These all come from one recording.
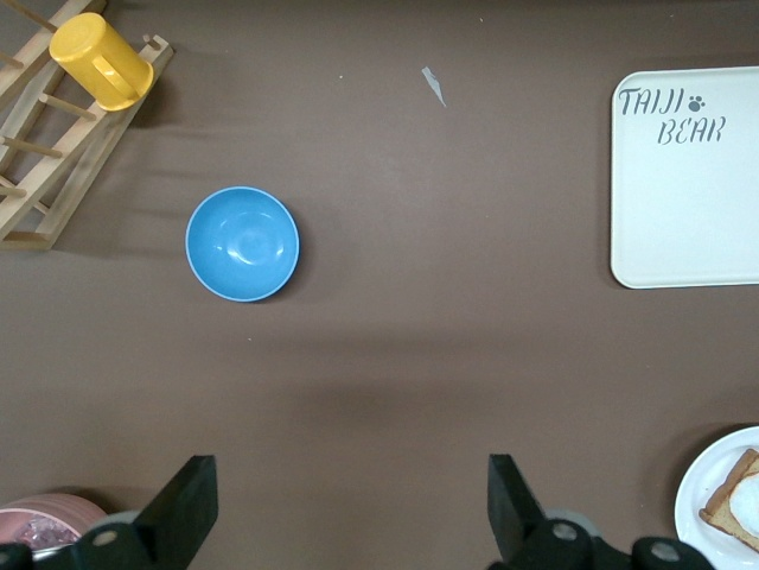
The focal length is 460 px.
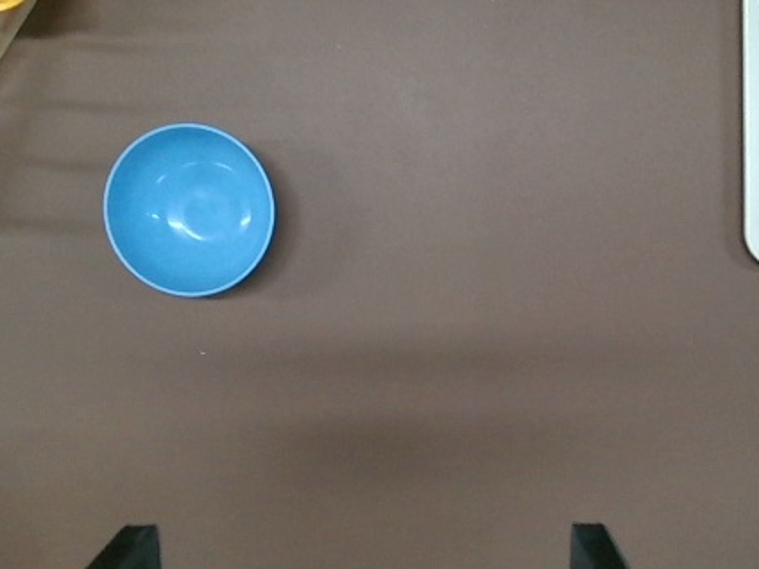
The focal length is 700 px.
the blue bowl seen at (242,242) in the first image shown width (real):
13.7 centimetres
